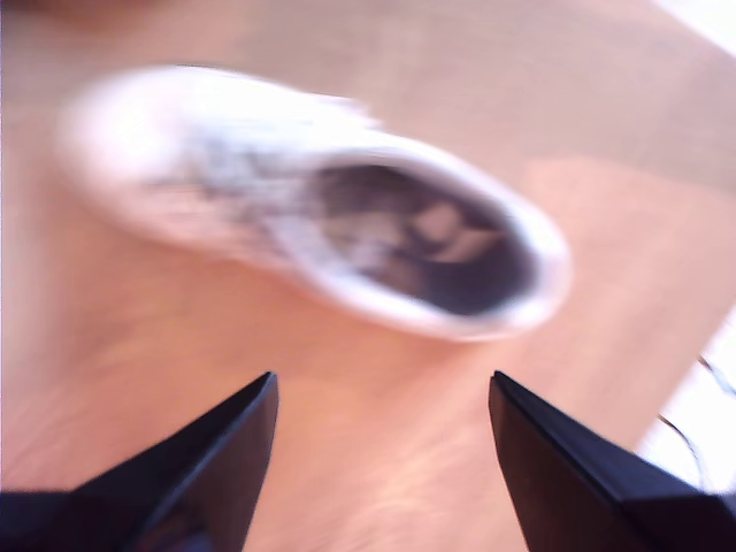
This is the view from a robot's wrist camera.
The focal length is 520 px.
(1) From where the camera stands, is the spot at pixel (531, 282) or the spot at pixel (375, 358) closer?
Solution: The spot at pixel (531, 282).
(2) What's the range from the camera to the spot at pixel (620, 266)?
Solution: 310 millimeters.
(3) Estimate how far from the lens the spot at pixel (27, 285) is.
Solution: 326 millimeters.
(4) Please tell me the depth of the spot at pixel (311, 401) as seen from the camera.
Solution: 316 millimeters.
